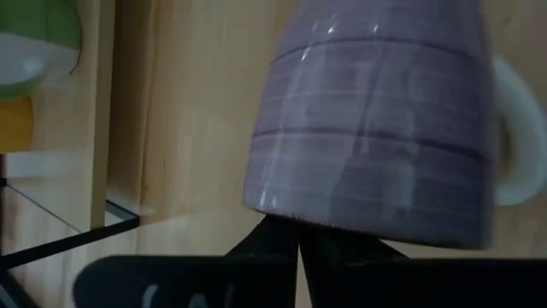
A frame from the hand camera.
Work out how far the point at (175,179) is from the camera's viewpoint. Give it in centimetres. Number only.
23.9
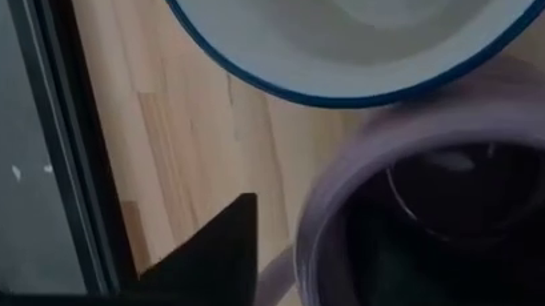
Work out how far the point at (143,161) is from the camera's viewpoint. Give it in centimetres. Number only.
29.9
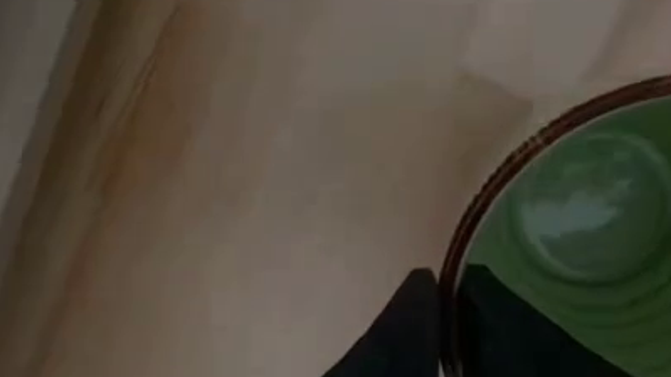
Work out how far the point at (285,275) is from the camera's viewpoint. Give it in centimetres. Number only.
19.1
